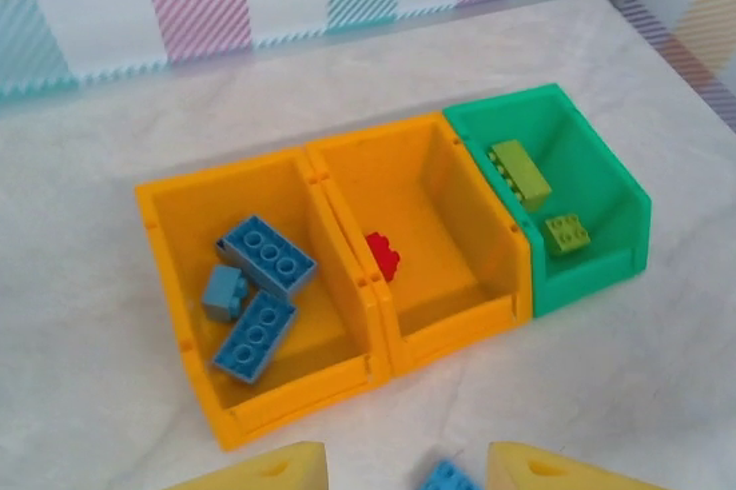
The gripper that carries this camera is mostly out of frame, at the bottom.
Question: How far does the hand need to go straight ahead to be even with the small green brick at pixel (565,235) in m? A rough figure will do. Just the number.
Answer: 0.36

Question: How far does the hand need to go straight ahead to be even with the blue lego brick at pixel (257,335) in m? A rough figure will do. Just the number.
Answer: 0.25

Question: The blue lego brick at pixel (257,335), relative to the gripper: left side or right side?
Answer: left

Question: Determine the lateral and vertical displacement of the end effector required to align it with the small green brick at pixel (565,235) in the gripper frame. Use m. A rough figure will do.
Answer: 0.14 right; 0.10 down

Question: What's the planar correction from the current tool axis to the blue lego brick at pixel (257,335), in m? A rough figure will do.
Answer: 0.10 left; 0.13 down

